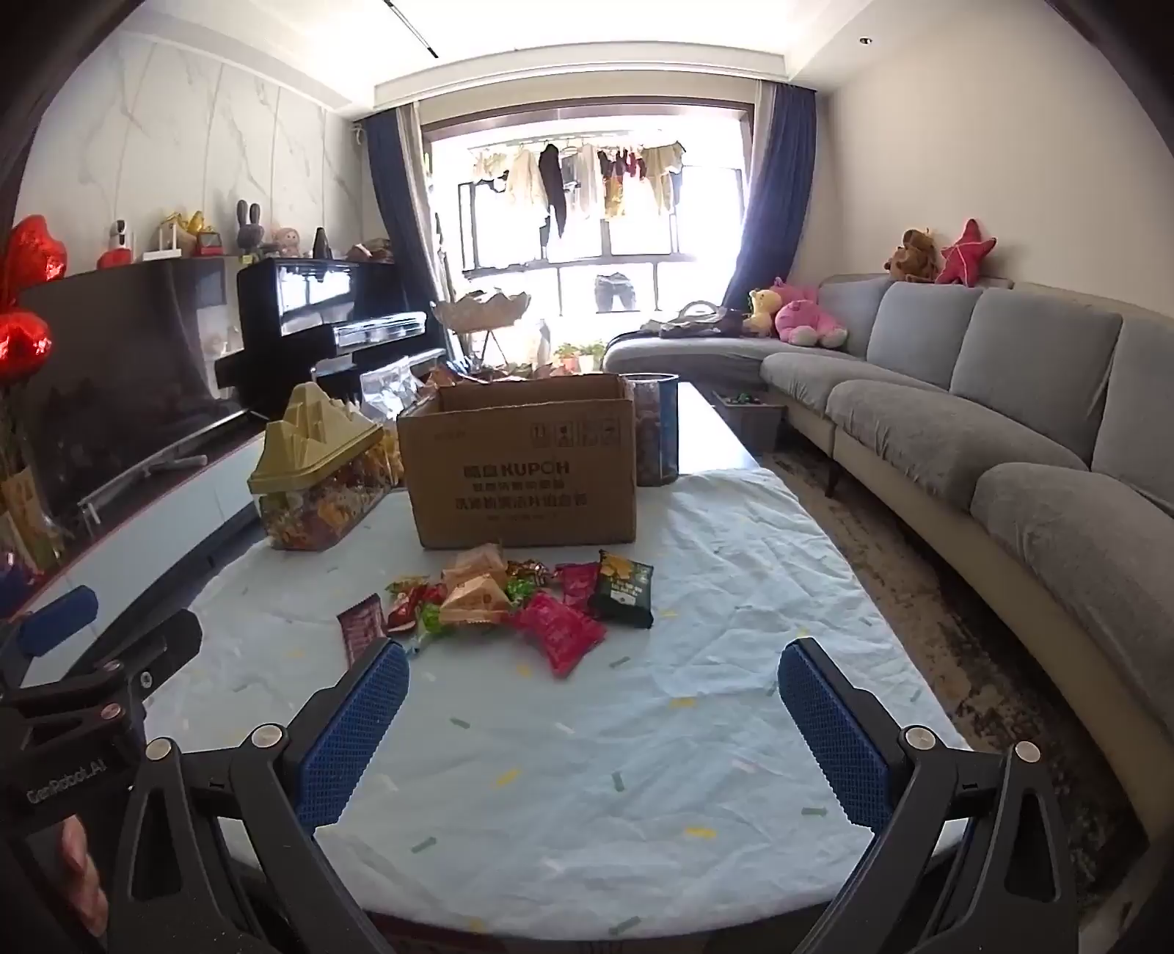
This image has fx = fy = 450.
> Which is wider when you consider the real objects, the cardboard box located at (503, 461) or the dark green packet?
The cardboard box.
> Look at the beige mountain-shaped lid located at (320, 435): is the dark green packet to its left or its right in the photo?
Right.
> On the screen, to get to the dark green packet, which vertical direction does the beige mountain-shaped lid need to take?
Down.
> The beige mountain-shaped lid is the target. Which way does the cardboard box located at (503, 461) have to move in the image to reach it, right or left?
Left.
